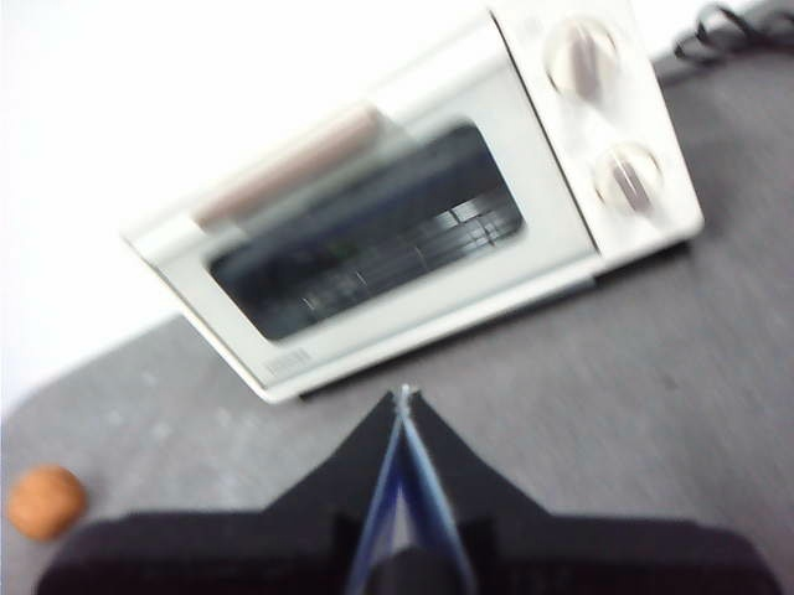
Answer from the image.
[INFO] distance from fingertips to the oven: 258mm
